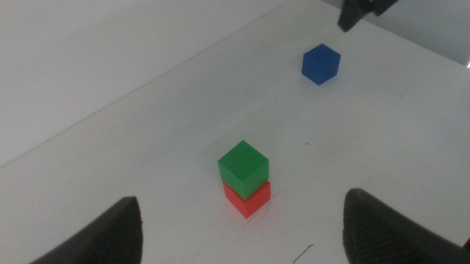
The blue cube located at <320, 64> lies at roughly 0.656 meters from the camera.
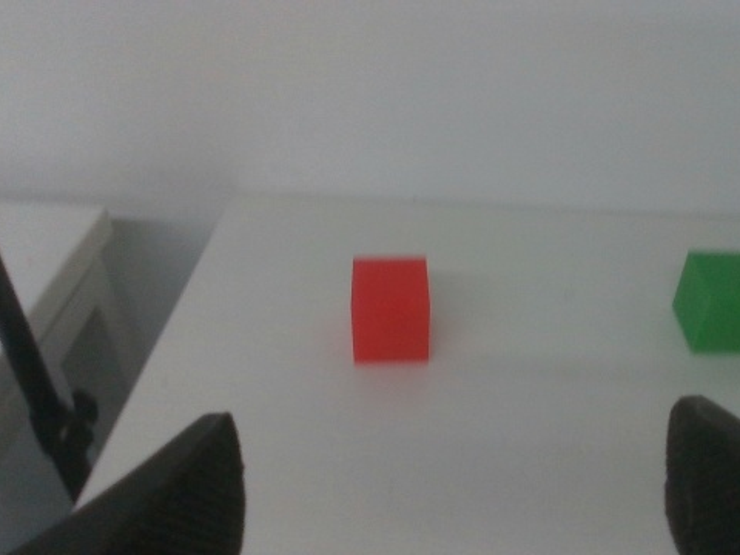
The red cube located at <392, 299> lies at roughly 0.446 meters from the camera.
